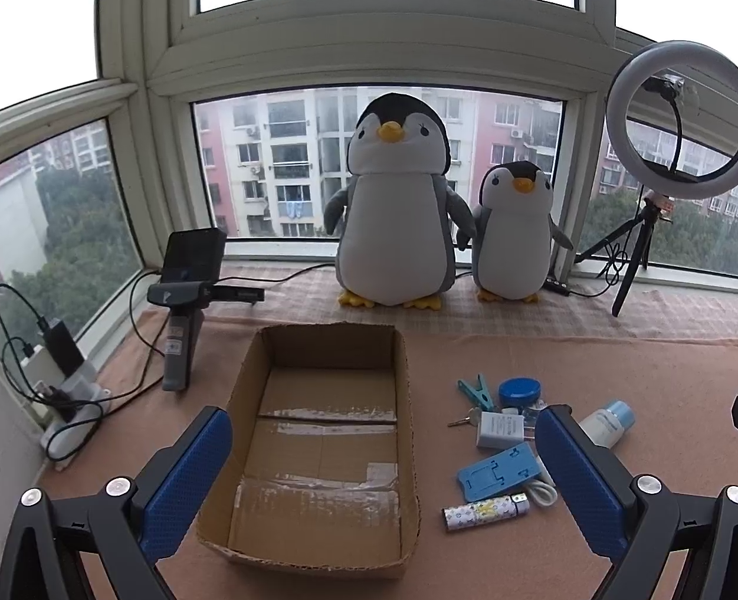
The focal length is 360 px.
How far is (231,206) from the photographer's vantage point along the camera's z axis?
648 millimetres

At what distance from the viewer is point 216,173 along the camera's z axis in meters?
0.61

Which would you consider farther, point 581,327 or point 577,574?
point 581,327

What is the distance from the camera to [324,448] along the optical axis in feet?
1.12

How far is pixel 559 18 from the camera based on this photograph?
33.2 centimetres

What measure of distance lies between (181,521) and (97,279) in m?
0.59

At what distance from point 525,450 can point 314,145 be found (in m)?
0.54

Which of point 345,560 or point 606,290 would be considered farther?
point 606,290

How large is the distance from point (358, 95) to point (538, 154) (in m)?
0.30

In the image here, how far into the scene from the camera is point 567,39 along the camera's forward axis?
343 millimetres

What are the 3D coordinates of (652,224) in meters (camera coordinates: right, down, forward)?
(0.456, -0.124, 0.446)

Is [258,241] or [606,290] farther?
[258,241]

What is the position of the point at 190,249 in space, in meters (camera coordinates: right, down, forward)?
(-0.242, -0.068, 0.447)

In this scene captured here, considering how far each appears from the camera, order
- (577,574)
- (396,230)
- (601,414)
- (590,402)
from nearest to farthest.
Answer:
(577,574)
(601,414)
(590,402)
(396,230)

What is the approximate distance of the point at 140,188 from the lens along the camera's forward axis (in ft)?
1.72

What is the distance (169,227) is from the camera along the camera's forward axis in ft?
1.94

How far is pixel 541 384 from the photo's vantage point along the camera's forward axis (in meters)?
0.40

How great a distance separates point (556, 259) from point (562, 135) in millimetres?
218

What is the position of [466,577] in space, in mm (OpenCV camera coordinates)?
(79, 233, 231)

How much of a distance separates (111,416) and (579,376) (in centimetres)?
60.4

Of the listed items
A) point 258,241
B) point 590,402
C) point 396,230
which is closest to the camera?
point 590,402

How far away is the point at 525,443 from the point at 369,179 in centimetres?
36.6

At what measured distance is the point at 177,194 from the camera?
1.875 ft
